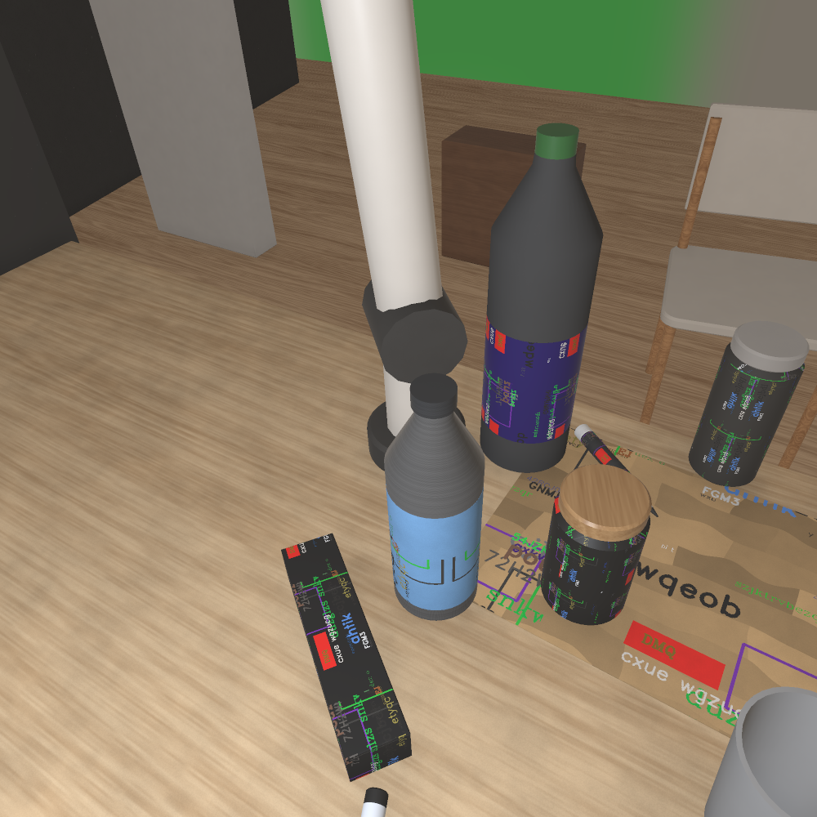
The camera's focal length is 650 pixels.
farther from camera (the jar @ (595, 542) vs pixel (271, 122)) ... pixel (271, 122)
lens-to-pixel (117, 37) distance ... 256.3 cm
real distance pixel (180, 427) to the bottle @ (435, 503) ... 38.7 cm
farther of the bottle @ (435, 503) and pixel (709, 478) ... pixel (709, 478)
